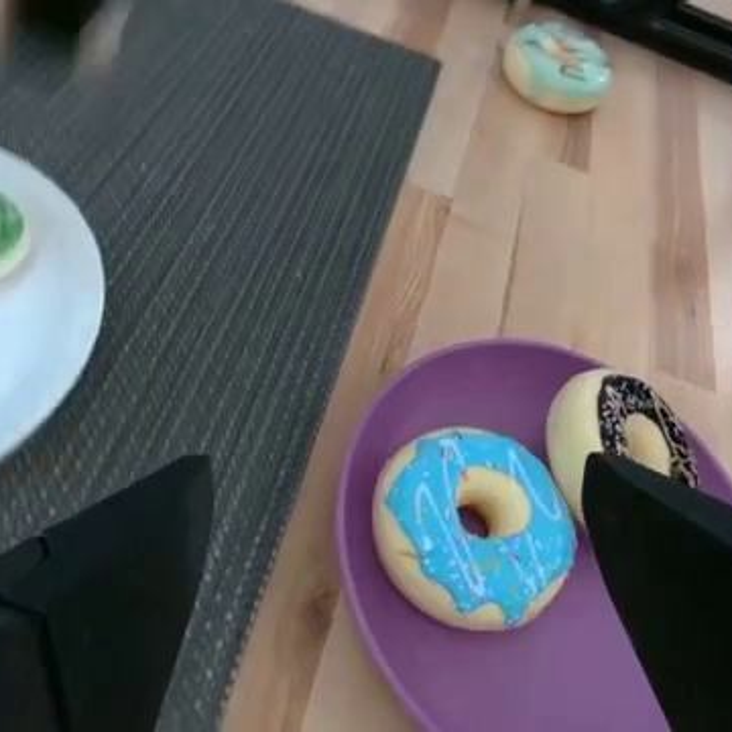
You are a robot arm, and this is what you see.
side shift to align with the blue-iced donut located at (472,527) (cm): 4.2 right
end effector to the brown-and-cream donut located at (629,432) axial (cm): 16.1
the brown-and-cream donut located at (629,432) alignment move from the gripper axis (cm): 11.2 right / 6.4 down
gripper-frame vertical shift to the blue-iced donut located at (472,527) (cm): 9.7 down
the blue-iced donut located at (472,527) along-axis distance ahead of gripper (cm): 13.8
